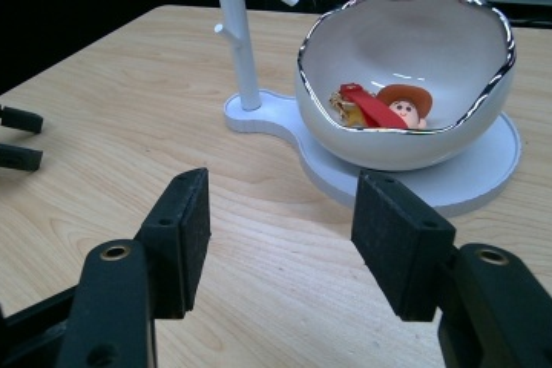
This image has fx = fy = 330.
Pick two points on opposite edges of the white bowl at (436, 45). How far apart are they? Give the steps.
Actual size: about 12.4 cm
Edge pixels: (296, 85), (509, 85)
Apparent size = 509 - 296 = 213 px
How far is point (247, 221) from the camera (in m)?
0.256
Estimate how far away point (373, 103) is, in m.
0.236
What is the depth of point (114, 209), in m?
0.290
